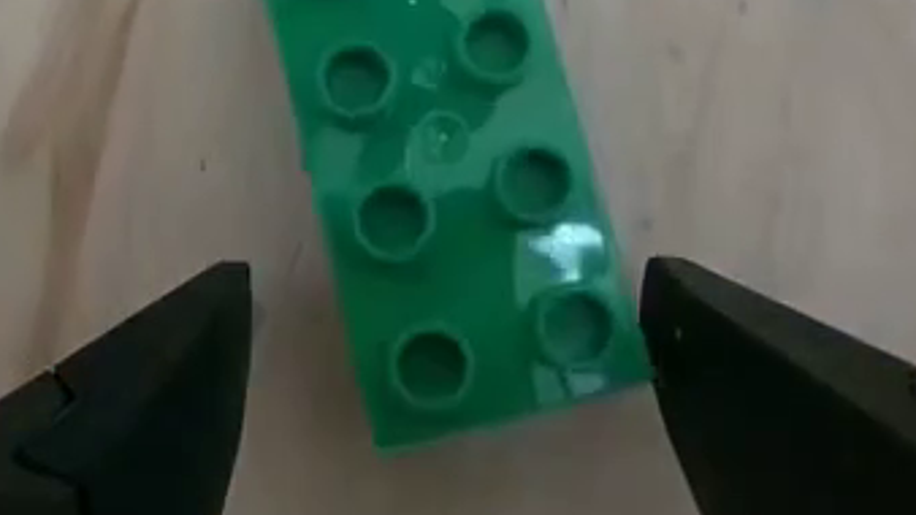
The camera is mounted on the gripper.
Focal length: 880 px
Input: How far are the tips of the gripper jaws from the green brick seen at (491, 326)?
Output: 0.015 meters
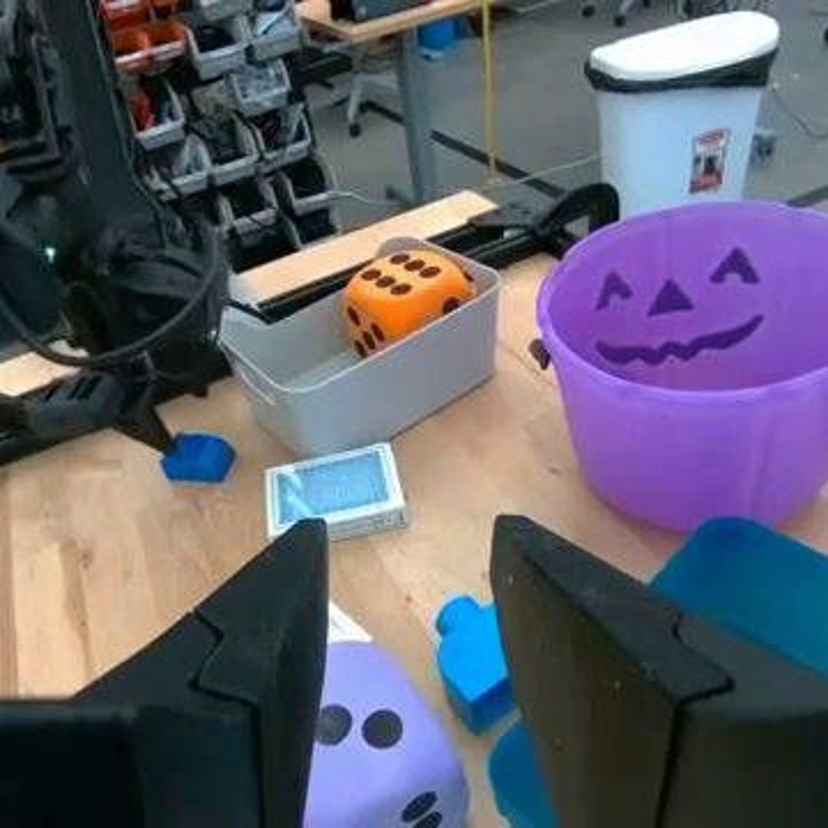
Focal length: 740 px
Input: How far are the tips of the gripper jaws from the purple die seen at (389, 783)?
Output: 0.214 meters
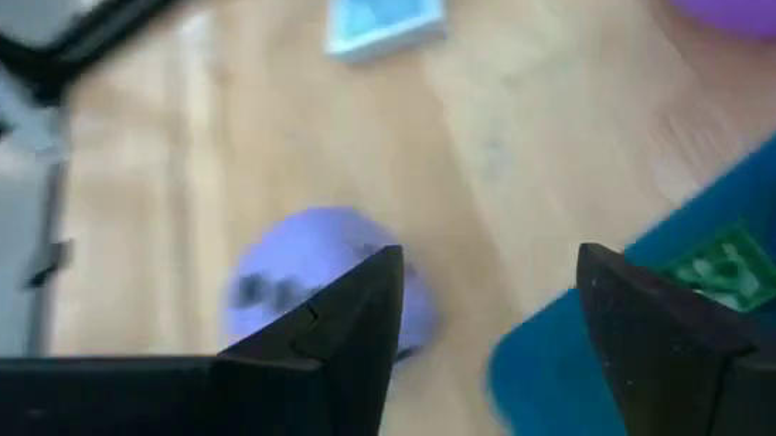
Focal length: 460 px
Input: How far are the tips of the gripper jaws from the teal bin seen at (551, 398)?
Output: 0.116 meters
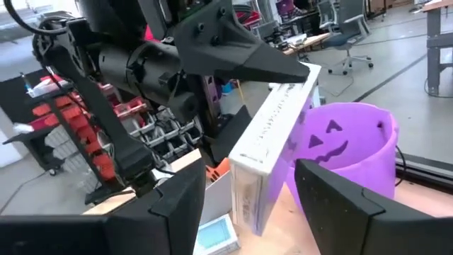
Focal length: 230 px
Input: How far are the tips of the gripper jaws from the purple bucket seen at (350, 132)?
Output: 0.357 meters
